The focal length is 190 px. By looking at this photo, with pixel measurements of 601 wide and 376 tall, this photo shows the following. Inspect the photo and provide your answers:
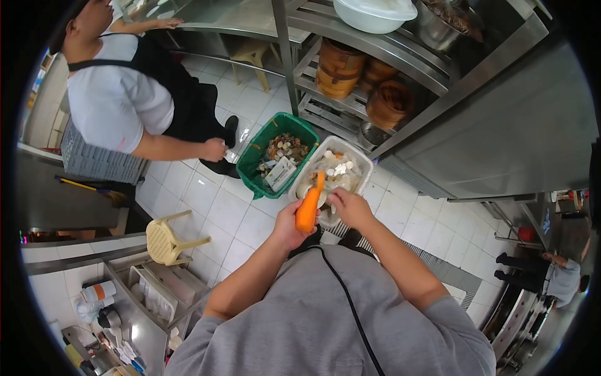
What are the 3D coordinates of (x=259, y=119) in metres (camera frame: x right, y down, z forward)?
(-0.431, -0.563, 1.525)

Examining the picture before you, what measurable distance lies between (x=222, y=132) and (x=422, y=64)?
1.495 metres

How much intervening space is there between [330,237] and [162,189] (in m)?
1.543

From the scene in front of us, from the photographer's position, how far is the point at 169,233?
983 millimetres

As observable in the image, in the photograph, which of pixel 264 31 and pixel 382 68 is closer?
pixel 382 68

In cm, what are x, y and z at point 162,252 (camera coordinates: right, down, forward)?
(-99.2, 44.8, 96.0)

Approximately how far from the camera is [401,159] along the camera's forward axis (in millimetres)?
962

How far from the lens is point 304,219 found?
46.0 centimetres

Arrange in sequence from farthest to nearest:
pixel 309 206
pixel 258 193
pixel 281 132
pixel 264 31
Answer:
1. pixel 281 132
2. pixel 258 193
3. pixel 264 31
4. pixel 309 206

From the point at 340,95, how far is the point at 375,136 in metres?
0.435

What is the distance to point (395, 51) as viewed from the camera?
1.094 ft

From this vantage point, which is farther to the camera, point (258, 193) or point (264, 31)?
point (258, 193)

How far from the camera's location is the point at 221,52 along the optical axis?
1029 mm

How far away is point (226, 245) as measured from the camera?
1.423 metres

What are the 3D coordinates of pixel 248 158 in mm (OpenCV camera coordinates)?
(-322, -142, 966)

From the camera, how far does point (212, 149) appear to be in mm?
682

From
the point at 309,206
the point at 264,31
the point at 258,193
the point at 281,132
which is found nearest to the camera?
the point at 309,206

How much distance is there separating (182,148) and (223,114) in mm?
1078

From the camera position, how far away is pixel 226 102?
5.076 feet

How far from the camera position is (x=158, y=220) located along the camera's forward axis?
1.034m

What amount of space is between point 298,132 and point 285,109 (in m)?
0.613

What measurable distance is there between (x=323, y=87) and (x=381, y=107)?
0.704 ft
